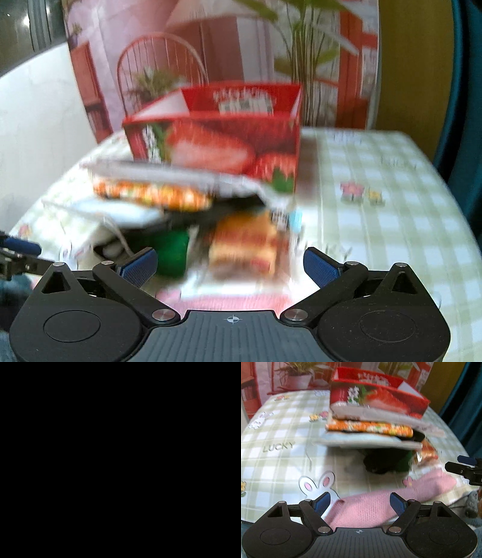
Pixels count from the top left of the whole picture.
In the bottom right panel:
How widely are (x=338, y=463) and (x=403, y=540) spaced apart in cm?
21.6

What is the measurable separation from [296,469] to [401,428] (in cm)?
24.3

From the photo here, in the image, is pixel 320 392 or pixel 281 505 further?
pixel 320 392

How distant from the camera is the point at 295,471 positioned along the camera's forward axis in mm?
219

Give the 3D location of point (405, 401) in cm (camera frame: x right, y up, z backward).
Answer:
(12.7, 17.1, -30.6)

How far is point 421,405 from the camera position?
315mm

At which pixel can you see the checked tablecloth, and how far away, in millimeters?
[273,447], 237 millimeters

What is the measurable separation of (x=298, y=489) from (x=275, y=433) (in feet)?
0.599

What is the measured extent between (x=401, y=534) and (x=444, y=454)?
419 millimetres

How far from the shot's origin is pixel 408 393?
0.287 metres

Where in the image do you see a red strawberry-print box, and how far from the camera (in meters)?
[374,397], 0.290 meters

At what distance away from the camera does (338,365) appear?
1.519 feet

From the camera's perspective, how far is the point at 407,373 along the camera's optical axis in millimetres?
527

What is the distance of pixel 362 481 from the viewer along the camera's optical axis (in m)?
0.241

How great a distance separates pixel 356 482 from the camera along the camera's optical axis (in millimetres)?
238

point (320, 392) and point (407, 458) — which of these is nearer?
point (407, 458)

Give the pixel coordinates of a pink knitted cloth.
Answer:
(369, 507)

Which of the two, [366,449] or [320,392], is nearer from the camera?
[366,449]

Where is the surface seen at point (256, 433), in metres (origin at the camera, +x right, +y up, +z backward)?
(-0.312, 0.086, -0.252)

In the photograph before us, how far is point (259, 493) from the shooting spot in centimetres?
17.1
